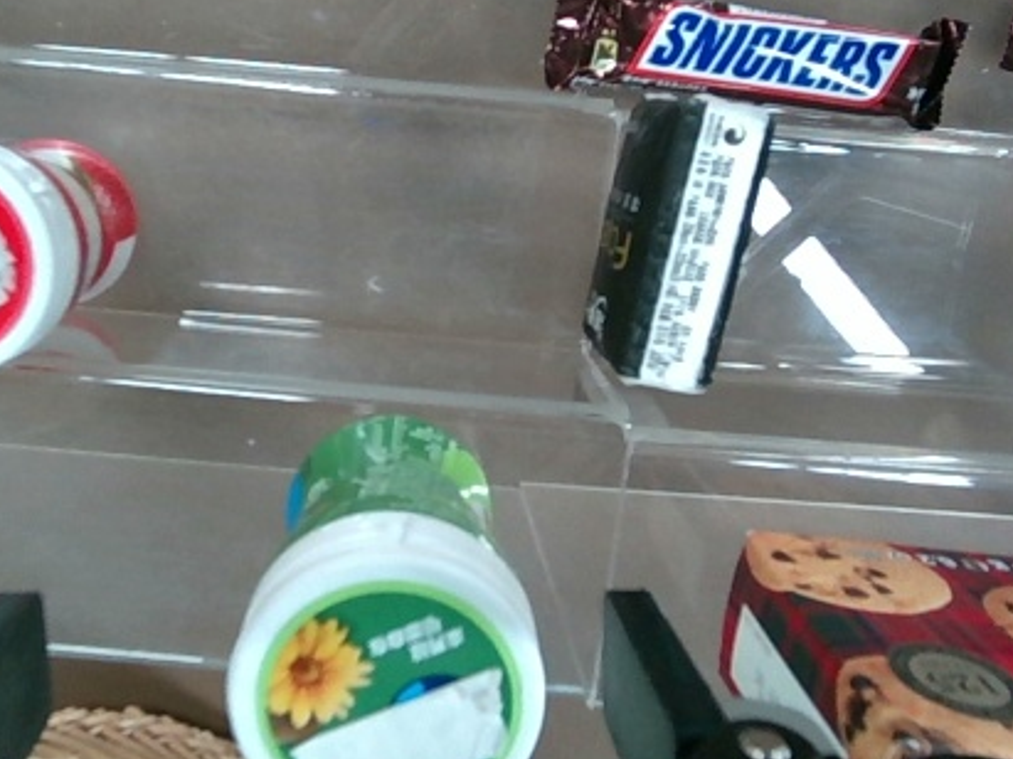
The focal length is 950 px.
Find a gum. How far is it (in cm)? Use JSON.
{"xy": [383, 649], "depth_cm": 16.1}
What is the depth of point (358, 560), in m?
0.16
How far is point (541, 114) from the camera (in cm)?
29.7
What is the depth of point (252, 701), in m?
0.16
